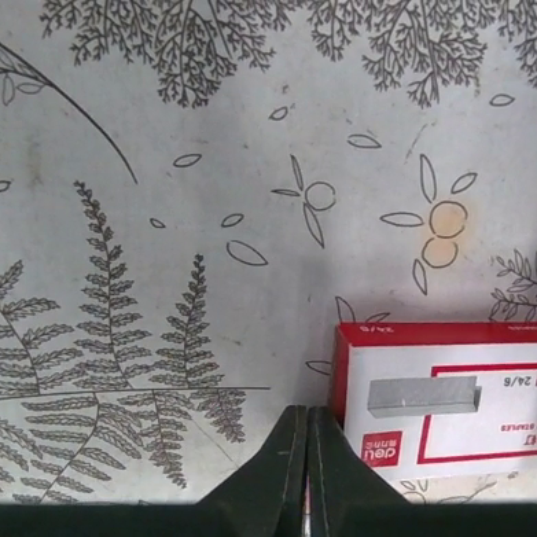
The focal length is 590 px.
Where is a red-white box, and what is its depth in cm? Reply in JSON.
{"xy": [462, 397], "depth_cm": 14.3}
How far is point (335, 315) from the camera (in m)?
0.143
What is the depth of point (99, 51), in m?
0.112
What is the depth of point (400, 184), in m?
0.134
